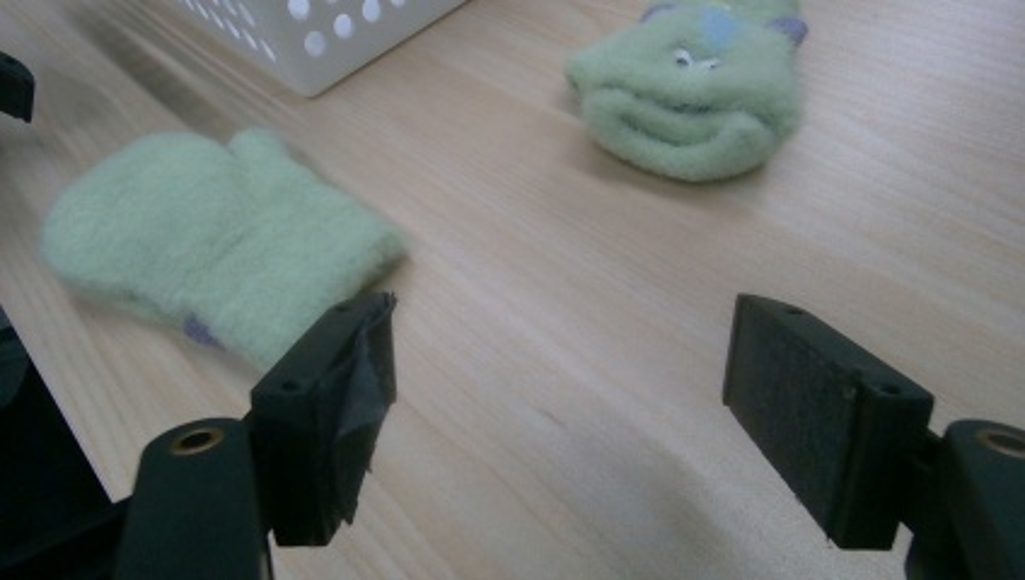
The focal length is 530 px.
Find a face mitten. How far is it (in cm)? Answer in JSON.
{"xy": [201, 235], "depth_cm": 15.8}
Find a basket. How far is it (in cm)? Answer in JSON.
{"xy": [308, 39], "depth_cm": 21.2}
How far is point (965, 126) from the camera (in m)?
0.182
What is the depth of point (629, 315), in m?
0.155
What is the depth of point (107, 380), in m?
0.163
